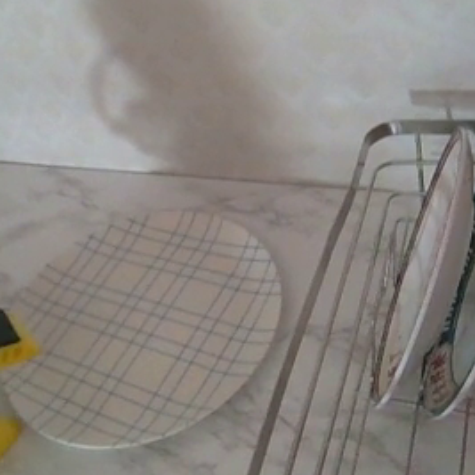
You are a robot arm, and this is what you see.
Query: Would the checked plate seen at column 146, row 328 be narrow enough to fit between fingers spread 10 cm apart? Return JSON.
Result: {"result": false}
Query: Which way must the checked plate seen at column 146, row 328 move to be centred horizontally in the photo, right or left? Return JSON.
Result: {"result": "right"}
